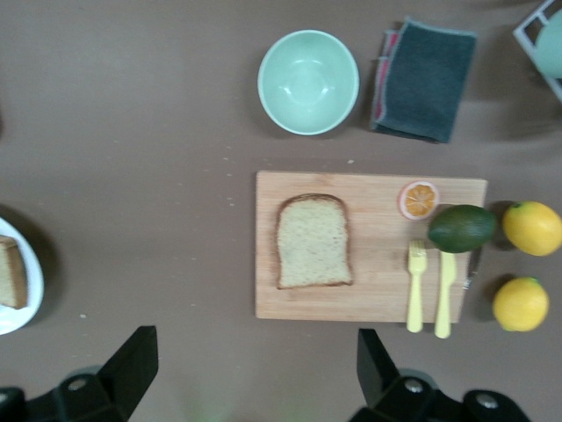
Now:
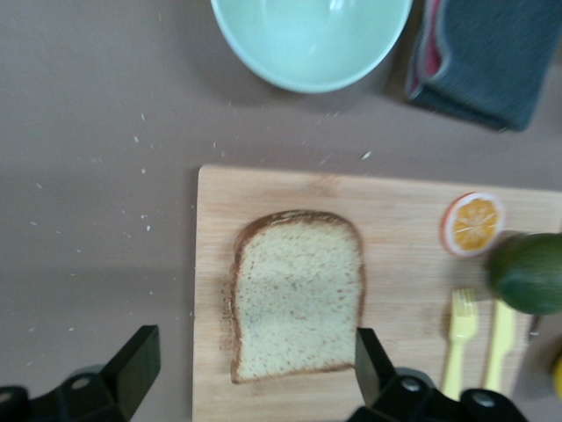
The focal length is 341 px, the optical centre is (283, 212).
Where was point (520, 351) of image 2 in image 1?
[463, 283]
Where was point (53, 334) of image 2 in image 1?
[184, 260]
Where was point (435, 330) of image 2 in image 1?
[401, 266]
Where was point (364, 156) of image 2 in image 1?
[348, 162]
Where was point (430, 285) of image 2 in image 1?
[394, 237]
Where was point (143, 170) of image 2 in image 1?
[229, 174]
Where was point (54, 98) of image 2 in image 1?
[187, 140]
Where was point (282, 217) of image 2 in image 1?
[300, 197]
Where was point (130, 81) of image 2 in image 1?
[222, 130]
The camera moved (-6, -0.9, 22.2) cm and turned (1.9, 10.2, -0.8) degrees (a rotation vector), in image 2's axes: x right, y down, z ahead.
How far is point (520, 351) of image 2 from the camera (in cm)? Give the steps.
In image 1: (463, 283)
Lens distortion: small
Corrected for the turn = (463, 283) rotated by (-1.9, -10.2, 0.8) degrees = (391, 291)
Parallax in x = 391 - 520 = -129 px
Pixels from centre = 391 - 283 = 108 px
Depth = (focal length * move right - pixels from centre * move ahead) / parallax = (341 * (-6) - 108 * 22.2) / (-129) = (-2046 - 2397.6) / (-129) = -4443.6 / (-129) = 34.4 cm
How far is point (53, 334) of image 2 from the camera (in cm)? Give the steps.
In image 1: (184, 260)
Lens distortion: small
Corrected for the turn = (184, 260) rotated by (-1.9, -10.2, 0.8) degrees = (112, 274)
Parallax in y = 274 - 334 = -60 px
Pixels from centre = 274 - 212 = 62 px
Depth = (focal length * move down - pixels from centre * move ahead) / parallax = (341 * (-0.9) - 62 * 22.2) / (-60) = (-306.9 - 1376.4) / (-60) = -1683.3 / (-60) = 28.1 cm
